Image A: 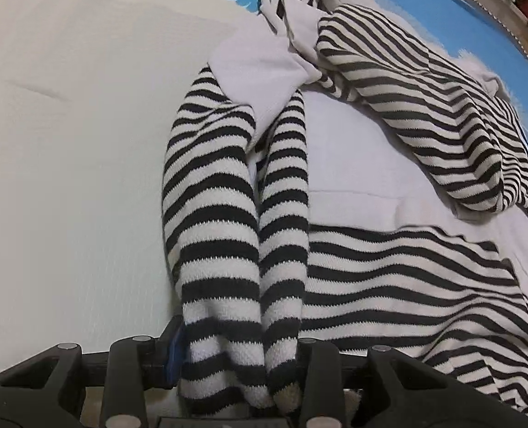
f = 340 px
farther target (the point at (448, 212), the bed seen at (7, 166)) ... The point at (448, 212).
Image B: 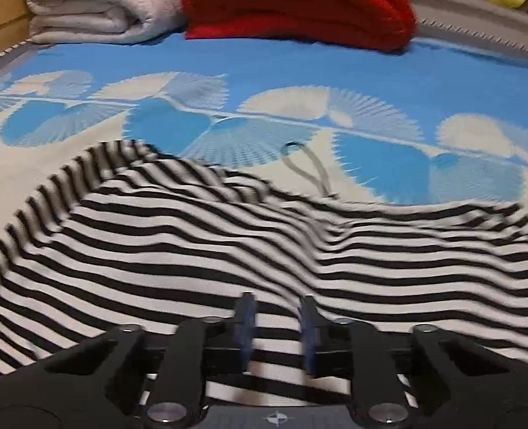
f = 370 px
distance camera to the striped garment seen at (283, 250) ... 25.9 cm.
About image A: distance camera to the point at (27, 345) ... 12.4 cm.
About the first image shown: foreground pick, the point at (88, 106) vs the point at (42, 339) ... The point at (42, 339).
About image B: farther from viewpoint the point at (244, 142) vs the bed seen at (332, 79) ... The bed seen at (332, 79).
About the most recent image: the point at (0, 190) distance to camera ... 40.0 cm.
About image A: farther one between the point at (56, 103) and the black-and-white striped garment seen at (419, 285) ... The black-and-white striped garment seen at (419, 285).
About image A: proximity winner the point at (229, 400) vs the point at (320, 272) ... The point at (229, 400).
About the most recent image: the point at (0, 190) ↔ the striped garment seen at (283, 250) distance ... 38.5 cm.
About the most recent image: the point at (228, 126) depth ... 51.3 cm.
